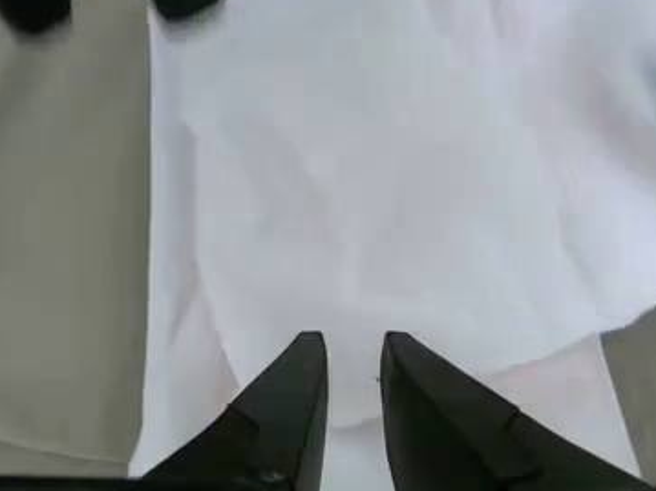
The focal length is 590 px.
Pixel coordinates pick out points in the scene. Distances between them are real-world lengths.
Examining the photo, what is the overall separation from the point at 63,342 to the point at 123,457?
3.6 centimetres

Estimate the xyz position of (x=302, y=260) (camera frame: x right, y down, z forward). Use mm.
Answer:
(-6, 3, 139)

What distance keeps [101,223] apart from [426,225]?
0.302 feet

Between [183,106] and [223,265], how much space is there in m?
0.043

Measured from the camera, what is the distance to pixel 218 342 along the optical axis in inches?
5.39

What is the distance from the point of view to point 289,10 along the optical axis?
15.2cm

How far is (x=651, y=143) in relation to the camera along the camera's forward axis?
0.489ft

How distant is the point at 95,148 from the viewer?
0.172m

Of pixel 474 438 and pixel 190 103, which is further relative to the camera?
pixel 190 103

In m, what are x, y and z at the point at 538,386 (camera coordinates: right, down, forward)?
(0.049, 0.033, 0.143)

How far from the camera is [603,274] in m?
0.143

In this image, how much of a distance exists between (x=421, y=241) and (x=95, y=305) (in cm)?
9.0

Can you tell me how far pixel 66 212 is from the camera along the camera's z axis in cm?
16.8

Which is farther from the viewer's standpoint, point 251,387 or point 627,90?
point 627,90

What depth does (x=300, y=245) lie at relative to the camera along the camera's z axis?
0.139 m

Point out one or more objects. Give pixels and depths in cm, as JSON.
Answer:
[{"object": "white cloth", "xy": [351, 442], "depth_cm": 13.3}]

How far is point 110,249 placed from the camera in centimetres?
16.4

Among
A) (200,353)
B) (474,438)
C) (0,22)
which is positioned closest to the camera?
(474,438)
